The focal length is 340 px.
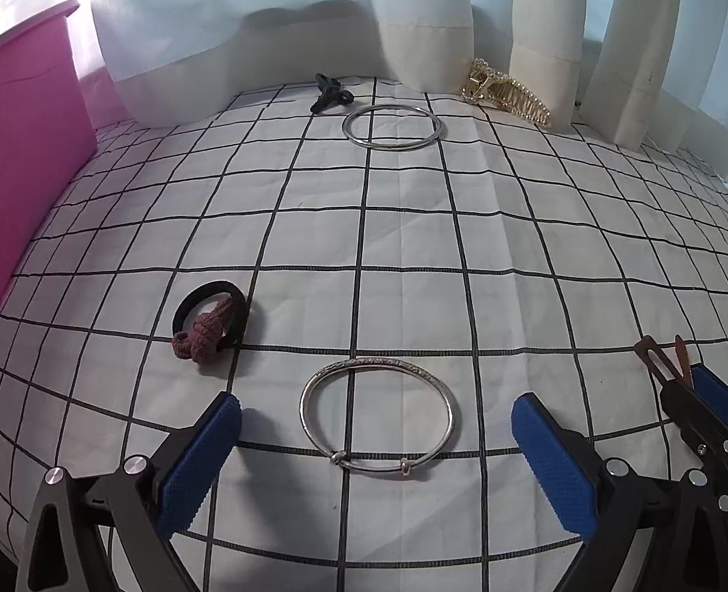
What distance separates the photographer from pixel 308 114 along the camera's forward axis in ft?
0.774

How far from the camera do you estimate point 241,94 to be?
28.2 cm

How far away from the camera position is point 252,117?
0.240 meters

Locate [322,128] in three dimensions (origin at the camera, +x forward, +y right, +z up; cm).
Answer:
(22.0, -3.1, 12.1)

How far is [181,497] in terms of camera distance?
0.062m

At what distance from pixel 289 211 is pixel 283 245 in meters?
0.024

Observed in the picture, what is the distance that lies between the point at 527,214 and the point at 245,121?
224 millimetres

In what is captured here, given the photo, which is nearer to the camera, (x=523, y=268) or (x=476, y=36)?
(x=523, y=268)

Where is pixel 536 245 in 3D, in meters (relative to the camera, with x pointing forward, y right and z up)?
(0.152, 0.087, 0.026)

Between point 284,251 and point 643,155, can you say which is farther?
point 643,155

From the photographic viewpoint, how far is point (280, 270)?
0.147m

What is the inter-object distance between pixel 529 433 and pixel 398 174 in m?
0.150

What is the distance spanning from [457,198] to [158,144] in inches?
10.03

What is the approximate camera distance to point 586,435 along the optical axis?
9.9 cm

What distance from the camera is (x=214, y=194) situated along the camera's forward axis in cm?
18.2

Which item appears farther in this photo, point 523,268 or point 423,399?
point 523,268

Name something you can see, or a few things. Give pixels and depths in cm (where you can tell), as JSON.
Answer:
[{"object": "small black clip", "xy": [331, 93], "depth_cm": 23.7}, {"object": "silver bangle", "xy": [377, 417]}, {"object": "white curtains", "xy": [421, 8]}, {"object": "maroon knot", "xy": [208, 327], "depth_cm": 11.5}, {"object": "pink bin", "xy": [1, 210]}]

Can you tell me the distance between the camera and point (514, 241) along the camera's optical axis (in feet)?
0.501
